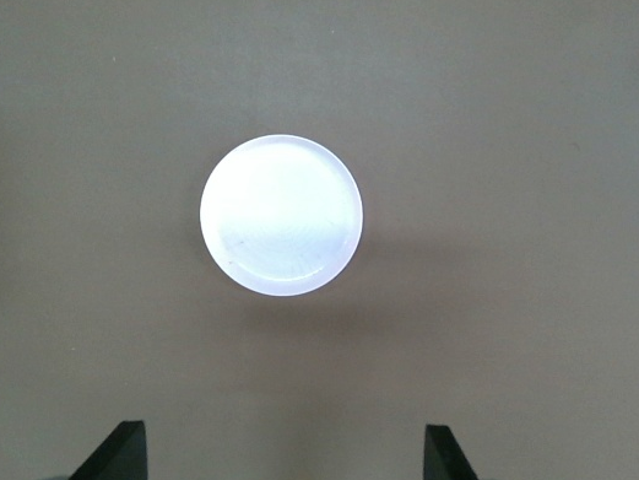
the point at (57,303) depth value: 57 centimetres
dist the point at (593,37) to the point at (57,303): 69 centimetres
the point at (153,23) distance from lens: 52 centimetres
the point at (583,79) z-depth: 54 centimetres
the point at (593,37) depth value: 53 centimetres
